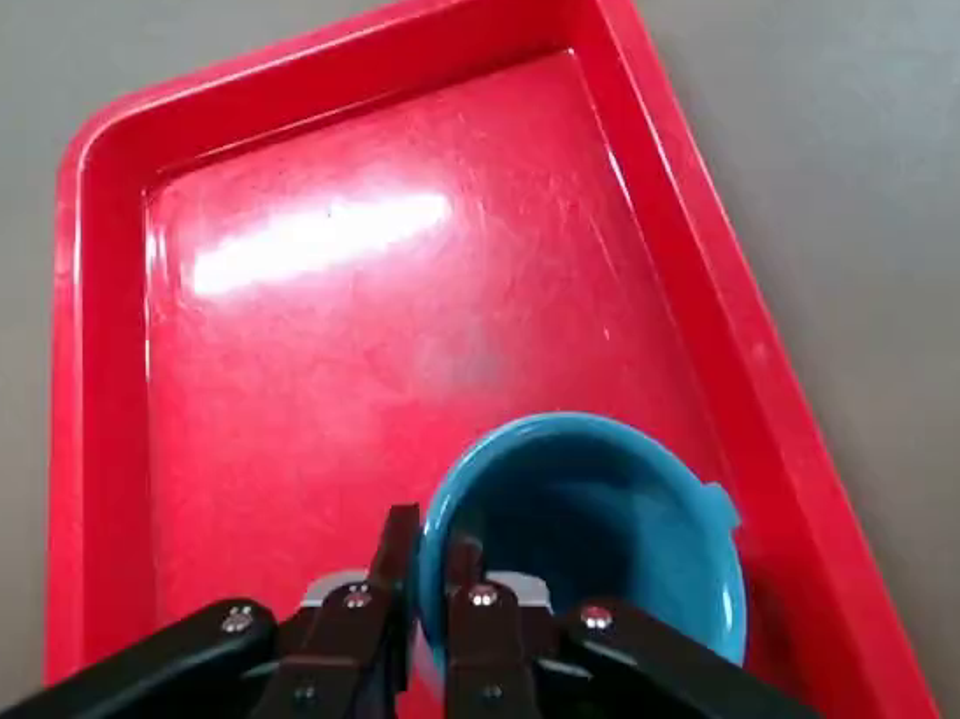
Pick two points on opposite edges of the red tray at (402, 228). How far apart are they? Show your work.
True size ~ 27.4 cm
Opposite edges: (53, 326), (776, 339)
Size in pixels = sqrt((776 - 53)**2 + (339 - 326)**2) = 723 px
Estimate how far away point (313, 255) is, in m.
0.296
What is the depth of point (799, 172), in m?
0.267
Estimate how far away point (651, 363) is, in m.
0.251
